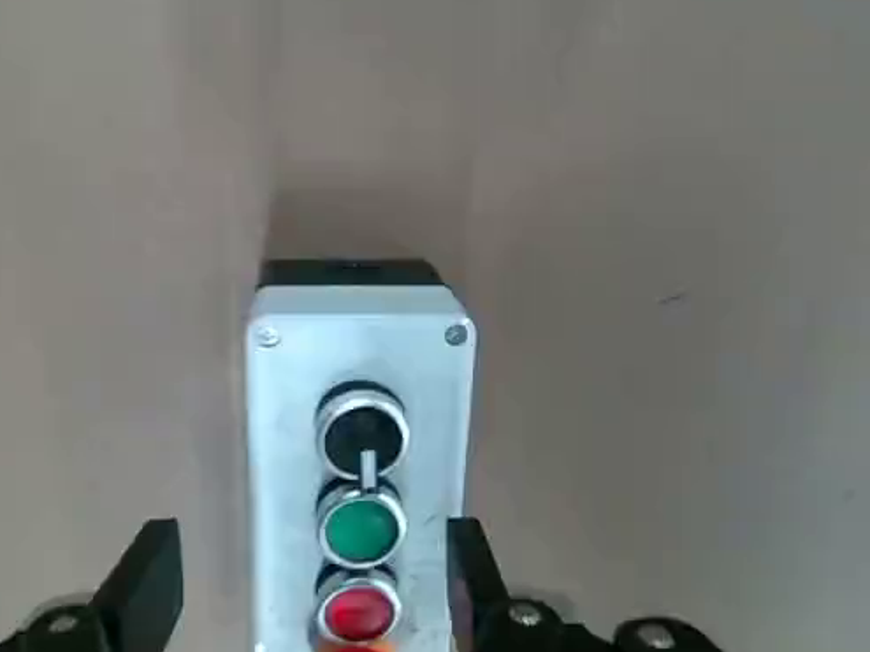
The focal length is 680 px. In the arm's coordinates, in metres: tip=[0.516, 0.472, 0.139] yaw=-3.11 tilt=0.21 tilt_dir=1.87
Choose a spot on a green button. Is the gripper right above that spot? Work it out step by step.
Green button: pixel (362, 529)
Spot straight below the gripper: (317, 433)
Offset right in the picture ≈ 0.013 m
Offset up in the picture ≈ -0.034 m
Picture right, in the arm's axes = (cos(yaw), sin(yaw)) = (cos(-3.11), sin(-3.11)) = (-1.000, -0.032)
Picture up, in the arm's axes = (-sin(yaw), cos(yaw)) = (0.032, -1.000)
Move = offset right · picture right + offset up · picture up = 0.013 · (-1.000, -0.032) + (-0.034) · (0.032, -1.000) = (-0.014, 0.034) m
New position = tip + move = (0.516, 0.472) + (-0.014, 0.034) = (0.502, 0.506) m
Length of the move = √((-0.014)² + 0.034²) = 0.037 m
Lined up (within 0.02 m)? 0.037 ≥ 0.02, so no
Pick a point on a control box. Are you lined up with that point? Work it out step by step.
Control box: pixel (359, 348)
Spot straight below the gripper: (317, 433)
Offset right in the picture ≈ 0.014 m
Offset up in the picture ≈ 0.023 m
Picture right, in the arm's axes = (cos(yaw), sin(yaw)) = (cos(-3.11), sin(-3.11)) = (-1.000, -0.032)
Picture up, in the arm's axes = (-sin(yaw), cos(yaw)) = (0.032, -1.000)
Move = offset right · picture right + offset up · picture up = 0.014 · (-1.000, -0.032) + 0.023 · (0.032, -1.000) = (-0.013, -0.023) m
New position = tip + move = (0.516, 0.472) + (-0.013, -0.023) = (0.503, 0.449) m
Length of the move = √((-0.013)² + (-0.023)²) = 0.026 m
Lined up (within 0.02 m)? 0.026 ≥ 0.02, so no
